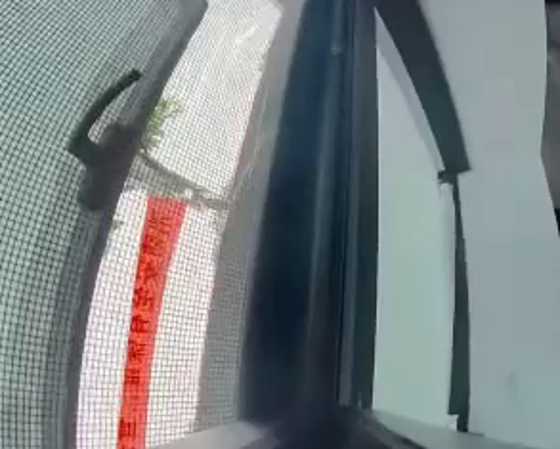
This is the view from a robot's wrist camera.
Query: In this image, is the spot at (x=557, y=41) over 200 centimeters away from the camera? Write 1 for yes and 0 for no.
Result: 0
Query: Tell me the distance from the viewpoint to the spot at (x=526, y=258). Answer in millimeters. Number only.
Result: 679
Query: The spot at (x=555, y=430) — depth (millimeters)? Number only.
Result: 434
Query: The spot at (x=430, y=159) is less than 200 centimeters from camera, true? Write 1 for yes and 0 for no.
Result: 1
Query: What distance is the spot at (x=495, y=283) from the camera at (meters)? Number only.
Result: 0.715
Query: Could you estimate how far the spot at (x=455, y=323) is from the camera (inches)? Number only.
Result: 29.2
